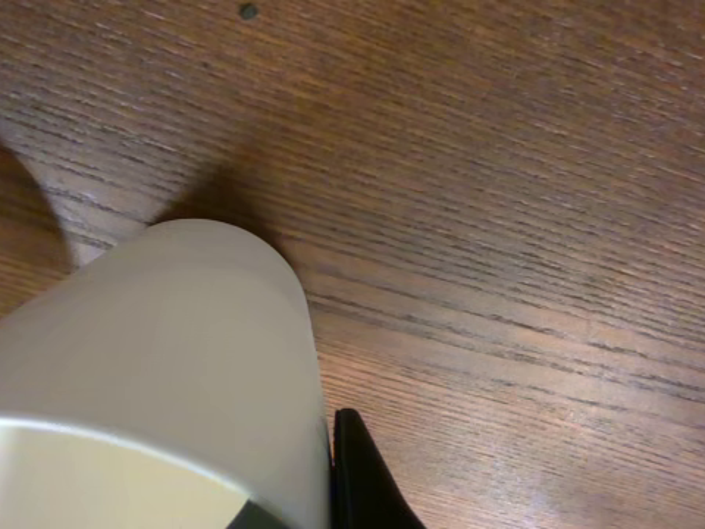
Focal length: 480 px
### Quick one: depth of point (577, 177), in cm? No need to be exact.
12 cm

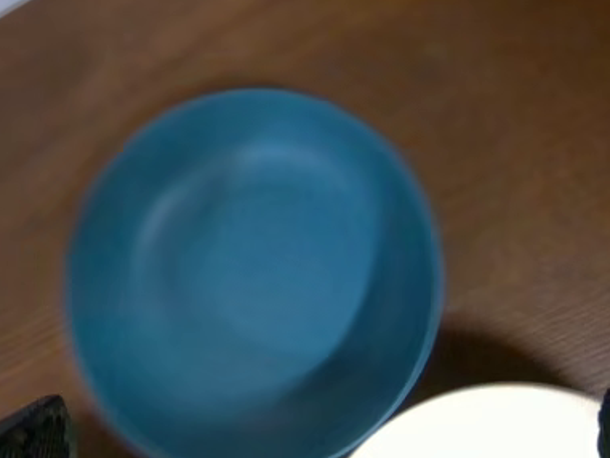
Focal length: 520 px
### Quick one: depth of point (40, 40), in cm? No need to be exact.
38 cm

